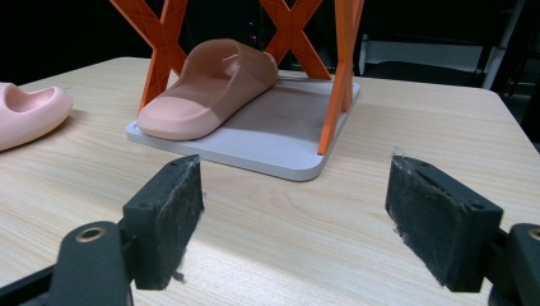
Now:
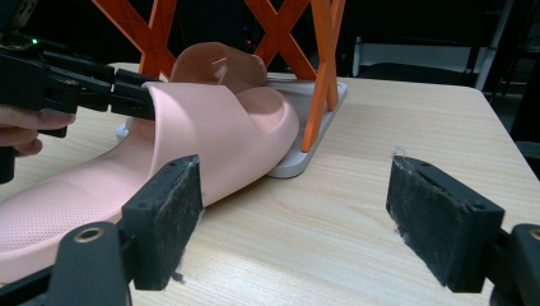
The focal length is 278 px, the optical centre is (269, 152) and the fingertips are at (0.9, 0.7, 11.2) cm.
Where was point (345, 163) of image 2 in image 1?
[363, 167]
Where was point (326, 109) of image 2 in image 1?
[341, 109]
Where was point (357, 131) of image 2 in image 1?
[372, 134]
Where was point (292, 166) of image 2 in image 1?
[307, 169]
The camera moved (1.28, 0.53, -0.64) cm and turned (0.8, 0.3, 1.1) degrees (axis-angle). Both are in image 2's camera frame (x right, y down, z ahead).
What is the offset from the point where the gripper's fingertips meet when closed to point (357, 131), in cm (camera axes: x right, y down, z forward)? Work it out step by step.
Match in image 1: (372, 134)
Lens distortion: small
With the camera's turn undone = (372, 134) rotated by (-0.8, -0.3, -1.1) degrees = (370, 136)
Shift in x = 370 - 357 = 13 px
Pixels from centre = 370 - 269 = 101 px
Depth = (focal length * move right - pixels from centre * move ahead) / shift = (278 * 1.28 - 101 * (-0.64)) / 13 = (355.84 - (-64.64)) / 13 = 420.48 / 13 = 32.3 cm
Right of the camera = (x - centre x) * depth / focal length = (357 - 269) * 32.3 / 278 = 10.2 cm
Down from the camera = (y - centre y) * depth / focal length = (131 - 152) * 32.3 / 278 = -2.4 cm
Offset = (right, down, depth) - fingertips = (10.2, -2.4, 32.3) - (0.9, 0.7, 11.2) = (9.3, -3.1, 21.1) cm
If I closed now, would that point be between the fingertips? no
